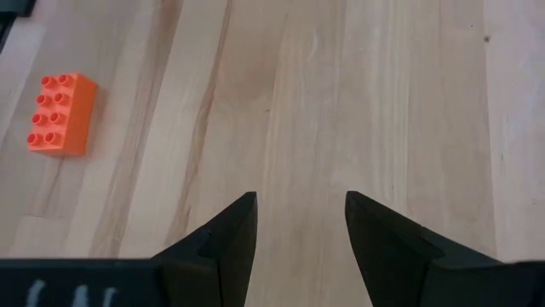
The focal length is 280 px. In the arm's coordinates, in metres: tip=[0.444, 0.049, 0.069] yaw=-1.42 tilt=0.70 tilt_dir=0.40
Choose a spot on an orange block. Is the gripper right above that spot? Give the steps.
Orange block: pixel (61, 118)
Spot straight below the gripper: (312, 218)
Offset right in the image ≈ -0.180 m
Offset up in the image ≈ 0.072 m
Image right, in the arm's axes = (cos(yaw), sin(yaw)) = (cos(-1.42), sin(-1.42)) = (0.150, -0.989)
Image up, in the arm's axes = (-sin(yaw), cos(yaw)) = (0.989, 0.150)
Move = offset right × image right + offset up × image up = -0.180 × (0.150, -0.989) + 0.072 × (0.989, 0.150) = (0.044, 0.189) m
New position = tip + move = (0.444, 0.049) + (0.044, 0.189) = (0.488, 0.238) m
Length of the move = √(0.044² + 0.189²) = 0.194 m
Lined up (within 0.02 m)? 0.194 ≥ 0.02, so no
